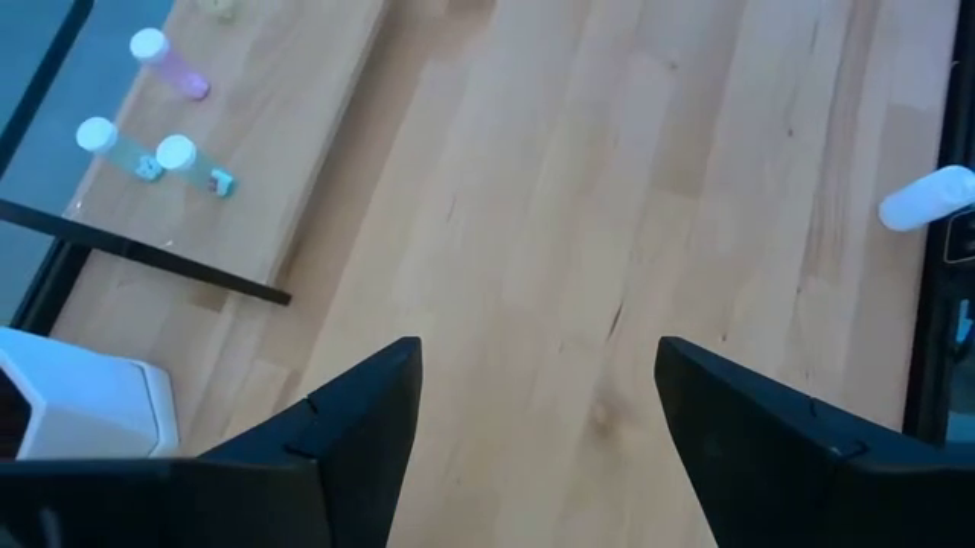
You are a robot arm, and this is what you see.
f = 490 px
**Determine whether the white bottle at pixel [939, 192] is within 0.6 m of the end-effector fingertips. (yes/no)**
Yes

